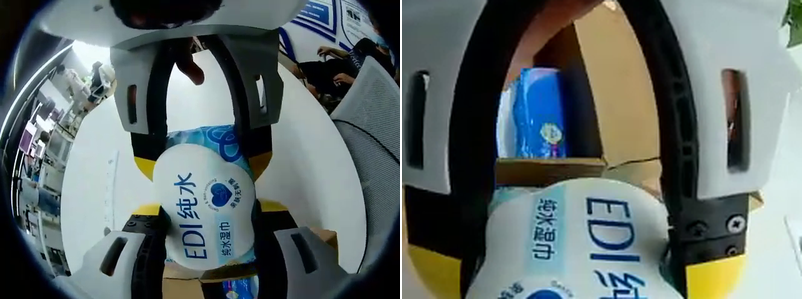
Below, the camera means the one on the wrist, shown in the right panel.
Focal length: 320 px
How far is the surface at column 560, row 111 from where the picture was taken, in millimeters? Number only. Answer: 240
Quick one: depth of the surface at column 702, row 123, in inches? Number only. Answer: 2.8
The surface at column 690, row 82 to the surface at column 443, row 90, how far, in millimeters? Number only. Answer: 57
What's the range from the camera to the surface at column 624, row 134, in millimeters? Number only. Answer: 201
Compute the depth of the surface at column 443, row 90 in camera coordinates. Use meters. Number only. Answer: 0.071
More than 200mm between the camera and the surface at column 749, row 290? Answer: yes
